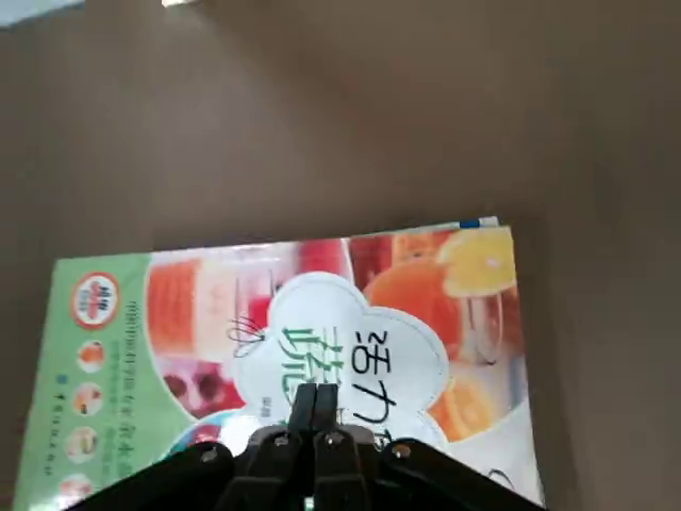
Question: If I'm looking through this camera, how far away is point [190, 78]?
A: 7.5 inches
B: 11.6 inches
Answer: B

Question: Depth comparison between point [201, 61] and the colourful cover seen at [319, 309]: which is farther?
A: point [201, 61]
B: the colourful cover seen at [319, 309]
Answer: A

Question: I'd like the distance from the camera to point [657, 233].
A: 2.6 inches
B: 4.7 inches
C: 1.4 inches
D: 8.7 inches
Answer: D

